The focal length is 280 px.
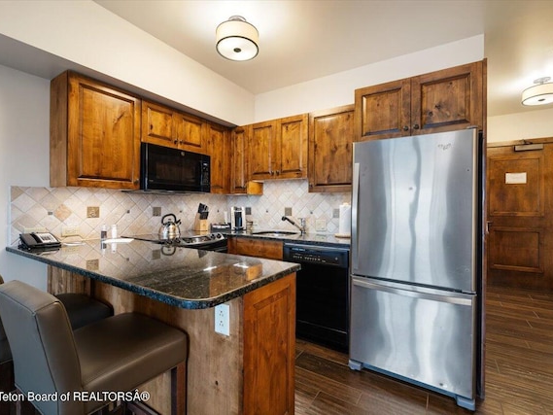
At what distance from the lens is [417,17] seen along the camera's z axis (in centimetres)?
208

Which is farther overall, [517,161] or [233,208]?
[517,161]

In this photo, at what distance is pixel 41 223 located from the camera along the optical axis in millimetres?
2031

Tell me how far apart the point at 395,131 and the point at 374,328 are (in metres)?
1.48

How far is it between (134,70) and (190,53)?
62cm

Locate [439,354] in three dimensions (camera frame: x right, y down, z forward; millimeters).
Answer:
(1039, 937, 1792)

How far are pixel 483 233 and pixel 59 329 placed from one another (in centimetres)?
216

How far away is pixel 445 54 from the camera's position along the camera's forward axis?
2414 millimetres

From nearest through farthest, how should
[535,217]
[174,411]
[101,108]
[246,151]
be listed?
1. [174,411]
2. [101,108]
3. [246,151]
4. [535,217]

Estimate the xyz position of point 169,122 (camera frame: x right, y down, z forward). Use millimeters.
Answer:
(-1020, -804, 2590)

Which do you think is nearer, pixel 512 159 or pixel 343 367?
pixel 343 367

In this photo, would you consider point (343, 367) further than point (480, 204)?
Yes

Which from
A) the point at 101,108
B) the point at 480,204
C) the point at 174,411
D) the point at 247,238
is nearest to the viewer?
the point at 174,411

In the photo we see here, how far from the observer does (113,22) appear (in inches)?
79.3

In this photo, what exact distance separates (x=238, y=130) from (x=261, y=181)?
2.22 feet

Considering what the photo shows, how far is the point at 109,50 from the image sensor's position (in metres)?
2.00

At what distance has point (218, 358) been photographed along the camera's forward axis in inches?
43.3

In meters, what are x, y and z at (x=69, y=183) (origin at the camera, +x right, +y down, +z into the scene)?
(-1.47, -0.17, 1.91)

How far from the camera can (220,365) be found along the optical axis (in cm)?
109

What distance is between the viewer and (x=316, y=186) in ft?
8.93

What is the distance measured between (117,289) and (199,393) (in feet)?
2.42

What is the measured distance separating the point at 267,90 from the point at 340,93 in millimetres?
960

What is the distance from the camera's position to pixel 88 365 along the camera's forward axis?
35.5 inches
